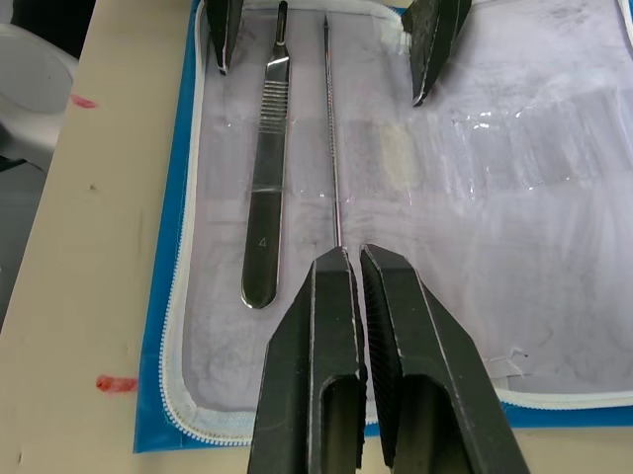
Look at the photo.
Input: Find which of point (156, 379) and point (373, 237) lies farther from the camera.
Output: Point (373, 237), it's more distant.
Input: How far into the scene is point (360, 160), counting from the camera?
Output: That's 13.4 cm.
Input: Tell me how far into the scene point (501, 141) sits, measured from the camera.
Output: 14.3 cm, roughly.
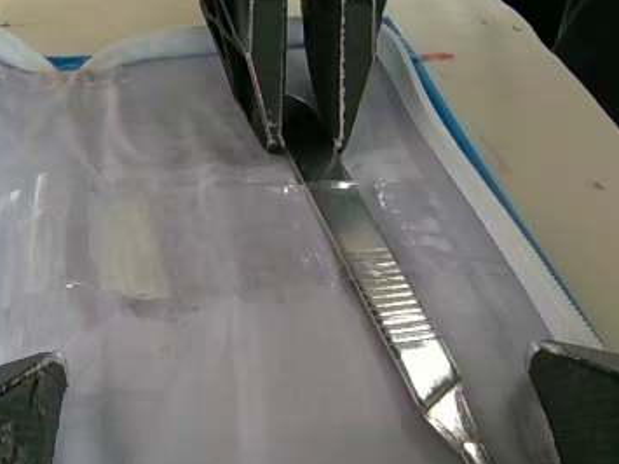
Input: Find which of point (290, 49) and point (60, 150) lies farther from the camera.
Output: Point (290, 49), it's more distant.
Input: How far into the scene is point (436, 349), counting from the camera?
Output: That's 10.7 cm.
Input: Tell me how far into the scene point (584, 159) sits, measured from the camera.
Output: 15.4 cm, roughly.
